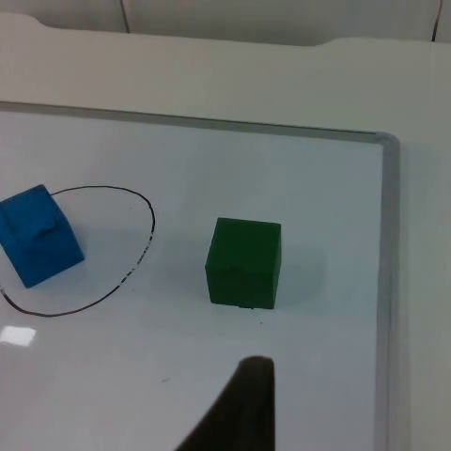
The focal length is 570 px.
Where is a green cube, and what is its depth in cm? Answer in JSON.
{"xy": [245, 264], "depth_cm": 41.1}
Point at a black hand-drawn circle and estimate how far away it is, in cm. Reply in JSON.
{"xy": [104, 244], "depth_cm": 48.6}
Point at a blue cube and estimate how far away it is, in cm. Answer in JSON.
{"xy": [38, 236], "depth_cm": 42.4}
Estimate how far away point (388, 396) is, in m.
0.399
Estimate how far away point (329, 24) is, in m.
0.722
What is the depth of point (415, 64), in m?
0.674
